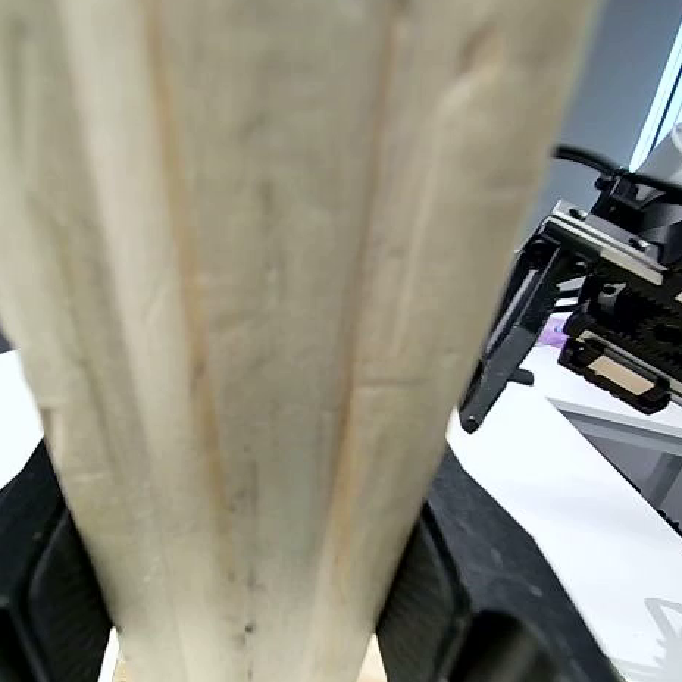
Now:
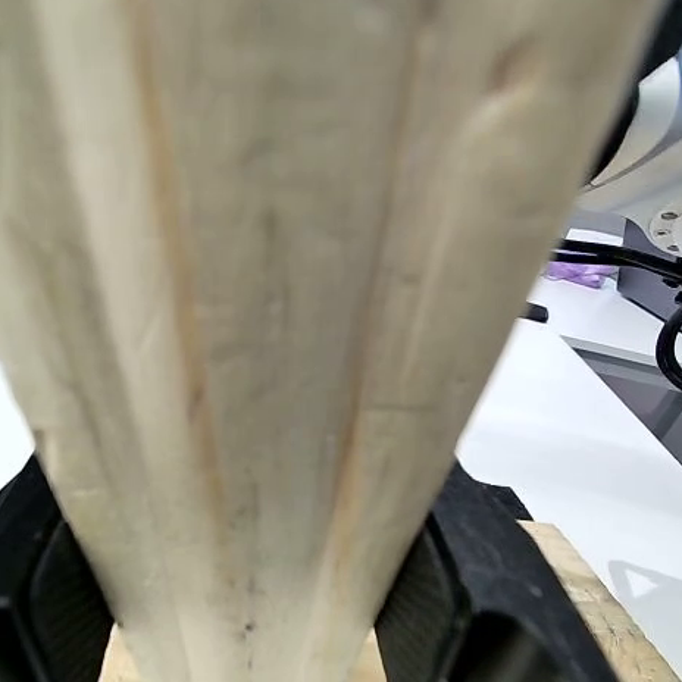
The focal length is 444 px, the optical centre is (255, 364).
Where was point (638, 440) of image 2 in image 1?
[620, 495]
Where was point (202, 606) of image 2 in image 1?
moved
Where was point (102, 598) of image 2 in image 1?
on the gripper
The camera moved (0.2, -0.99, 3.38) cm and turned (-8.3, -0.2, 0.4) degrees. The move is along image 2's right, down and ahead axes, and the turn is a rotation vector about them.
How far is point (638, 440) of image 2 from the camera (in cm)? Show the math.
Same point in image 1: (620, 495)
Lens distortion: small
Without the rotation = (620, 495) rotated by (8.3, 0.2, -0.4) degrees = (612, 425)
Parallax in x = 612 − 638 = -26 px
Pixels from centre = 612 − 255 = 357 px
Depth = (focal length × move right − pixels from centre × move ahead) / parallax = (444 × 0.2 − 357 × 3.38) / (-26) = (88.8 − 1206.66) / (-26) = -1117.86 / (-26) = 43.0 cm
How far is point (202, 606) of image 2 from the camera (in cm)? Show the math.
Same point in image 1: it moved, so can't triangulate
Estimated depth ≈ 6.3 cm
